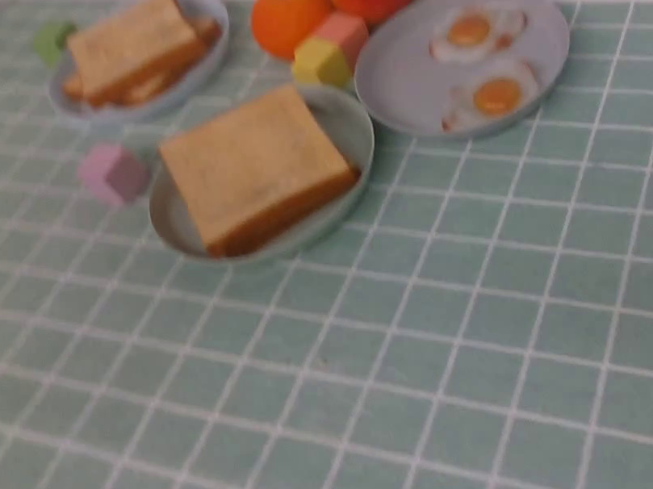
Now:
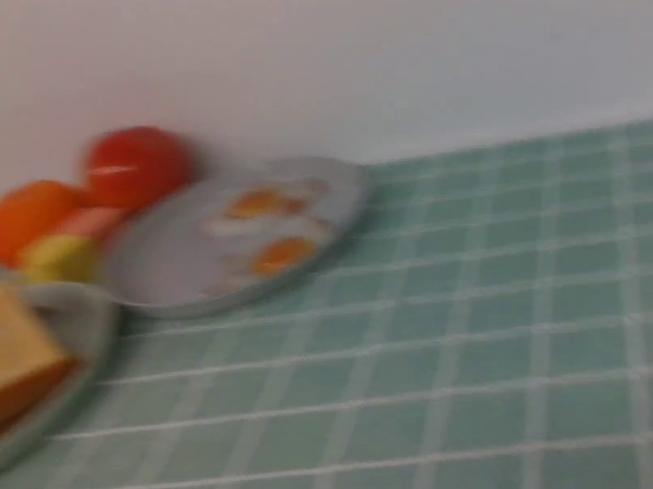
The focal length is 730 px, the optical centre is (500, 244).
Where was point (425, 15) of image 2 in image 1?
out of view
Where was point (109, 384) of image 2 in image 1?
[374, 188]
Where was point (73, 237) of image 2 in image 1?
[330, 43]
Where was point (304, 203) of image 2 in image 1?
[512, 39]
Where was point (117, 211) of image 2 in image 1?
[362, 21]
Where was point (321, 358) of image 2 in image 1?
[535, 202]
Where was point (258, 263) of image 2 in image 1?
[481, 101]
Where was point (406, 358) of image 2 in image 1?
[601, 216]
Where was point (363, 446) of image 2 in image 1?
[569, 283]
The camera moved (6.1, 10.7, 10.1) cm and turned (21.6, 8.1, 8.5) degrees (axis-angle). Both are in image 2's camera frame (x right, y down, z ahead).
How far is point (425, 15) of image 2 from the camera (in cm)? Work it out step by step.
In image 1: out of view, so can't triangulate
Estimated depth ~ 54.5 cm
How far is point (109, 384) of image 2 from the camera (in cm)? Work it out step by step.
In image 1: (374, 188)
Lens distortion: small
Corrected for the turn = (374, 188) rotated by (-21.6, -8.1, -8.5) degrees = (268, 503)
Parallax in x = 268 - 109 = 159 px
Pixels from centre = 268 - 500 = -232 px
Depth = (focal length * move right - pixels from centre * move ahead) / parallax = (730 * 6.1 - (-232) * 10.1) / 159 = (4453 - (-2343.2)) / 159 = 6796.2 / 159 = 42.7 cm
